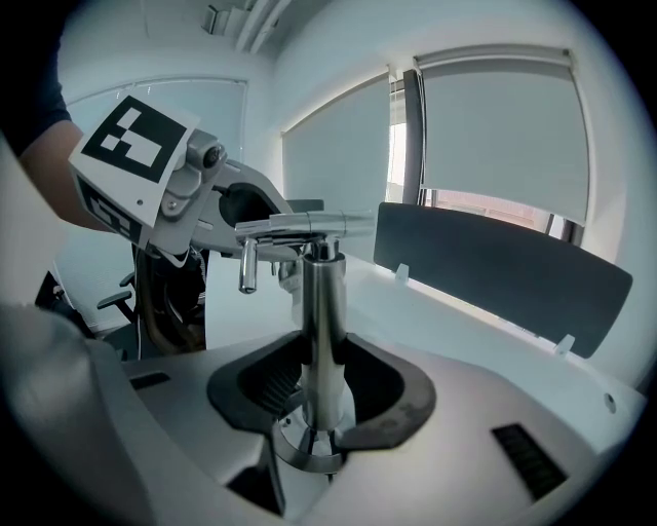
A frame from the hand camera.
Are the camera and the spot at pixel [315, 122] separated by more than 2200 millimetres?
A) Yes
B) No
B
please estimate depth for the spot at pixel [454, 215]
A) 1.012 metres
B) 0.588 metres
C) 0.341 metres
C
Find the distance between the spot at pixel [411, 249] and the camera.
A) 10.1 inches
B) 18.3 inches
B
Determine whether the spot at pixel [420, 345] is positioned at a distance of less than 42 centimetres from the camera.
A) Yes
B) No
A
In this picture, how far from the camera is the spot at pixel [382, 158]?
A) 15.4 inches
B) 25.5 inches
B
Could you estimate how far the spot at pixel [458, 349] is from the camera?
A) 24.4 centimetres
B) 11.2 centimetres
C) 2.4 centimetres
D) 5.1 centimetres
A
